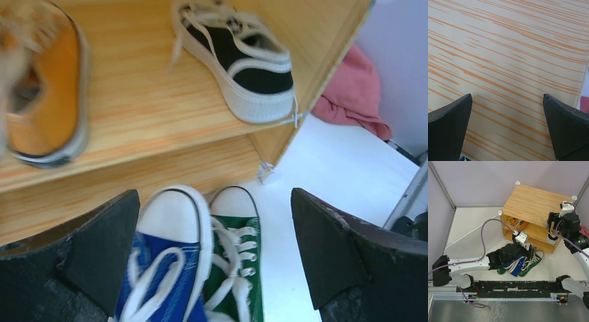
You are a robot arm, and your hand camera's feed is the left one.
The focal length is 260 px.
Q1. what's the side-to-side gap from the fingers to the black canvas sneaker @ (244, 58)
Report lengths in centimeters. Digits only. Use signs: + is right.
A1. 3.1

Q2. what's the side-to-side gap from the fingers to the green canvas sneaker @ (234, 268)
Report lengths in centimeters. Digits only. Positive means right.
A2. 2.3

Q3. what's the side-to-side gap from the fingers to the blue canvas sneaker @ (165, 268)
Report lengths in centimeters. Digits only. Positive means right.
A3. -4.2

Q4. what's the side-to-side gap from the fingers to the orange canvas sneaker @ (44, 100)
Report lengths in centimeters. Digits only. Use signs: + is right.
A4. -15.3

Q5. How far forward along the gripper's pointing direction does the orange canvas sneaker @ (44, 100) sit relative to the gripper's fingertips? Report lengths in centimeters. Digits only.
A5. 11.1

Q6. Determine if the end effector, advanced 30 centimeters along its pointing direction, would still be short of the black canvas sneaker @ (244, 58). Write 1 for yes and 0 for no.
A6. 0

